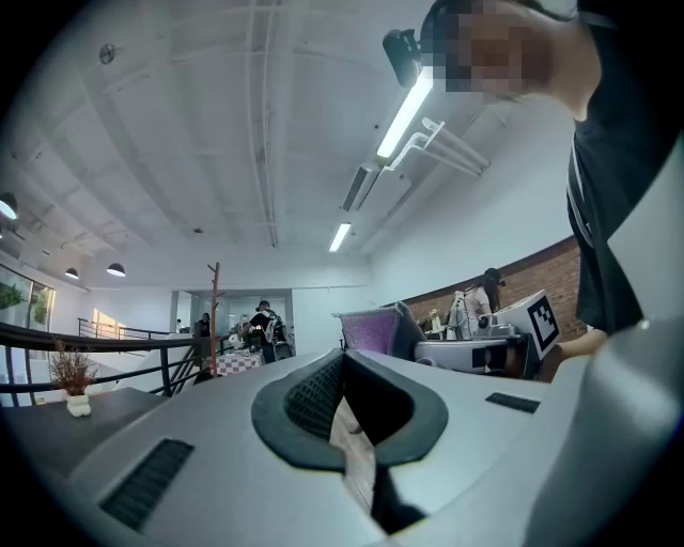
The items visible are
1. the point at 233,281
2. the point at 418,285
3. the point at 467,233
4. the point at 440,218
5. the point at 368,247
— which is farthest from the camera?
the point at 368,247

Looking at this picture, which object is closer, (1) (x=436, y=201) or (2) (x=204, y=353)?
(1) (x=436, y=201)

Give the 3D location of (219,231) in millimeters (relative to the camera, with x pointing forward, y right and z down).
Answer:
(3685, -3268, -1047)

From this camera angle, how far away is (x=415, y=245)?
332.7 cm

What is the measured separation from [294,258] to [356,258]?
6.575 ft

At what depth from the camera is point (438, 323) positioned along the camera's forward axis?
9.083 feet

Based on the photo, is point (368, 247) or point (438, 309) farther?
point (368, 247)

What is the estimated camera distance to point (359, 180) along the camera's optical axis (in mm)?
2020

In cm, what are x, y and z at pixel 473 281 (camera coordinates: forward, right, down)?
(213.6, 208.5, 17.8)

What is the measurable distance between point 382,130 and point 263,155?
5.836 feet

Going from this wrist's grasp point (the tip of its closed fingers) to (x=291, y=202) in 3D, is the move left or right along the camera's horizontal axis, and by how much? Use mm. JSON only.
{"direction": "left", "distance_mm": 1063}

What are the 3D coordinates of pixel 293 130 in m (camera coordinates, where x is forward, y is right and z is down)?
(1.781, -0.666, -1.933)

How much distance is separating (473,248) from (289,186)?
3.346 m

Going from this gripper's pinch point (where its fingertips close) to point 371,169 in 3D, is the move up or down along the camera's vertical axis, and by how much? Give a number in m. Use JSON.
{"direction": "up", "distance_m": 1.358}

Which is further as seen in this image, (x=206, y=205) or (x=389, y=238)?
(x=389, y=238)

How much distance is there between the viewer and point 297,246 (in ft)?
15.662

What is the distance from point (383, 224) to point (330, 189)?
61.89 inches

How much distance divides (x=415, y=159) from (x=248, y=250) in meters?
4.475

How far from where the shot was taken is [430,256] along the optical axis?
2.973 meters

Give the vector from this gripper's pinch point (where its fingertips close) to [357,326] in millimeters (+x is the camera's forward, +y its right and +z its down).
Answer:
(62, 9, 8)

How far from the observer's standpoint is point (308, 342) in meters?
4.180

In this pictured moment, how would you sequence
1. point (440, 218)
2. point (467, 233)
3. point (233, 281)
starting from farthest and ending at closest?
1. point (233, 281)
2. point (440, 218)
3. point (467, 233)

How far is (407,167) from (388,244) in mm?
2304

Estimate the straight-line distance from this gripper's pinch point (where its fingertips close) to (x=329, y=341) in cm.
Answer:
469.9

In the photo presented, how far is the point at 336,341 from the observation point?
441.4 cm

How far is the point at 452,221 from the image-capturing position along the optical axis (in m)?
2.430

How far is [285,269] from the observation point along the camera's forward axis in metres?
4.477
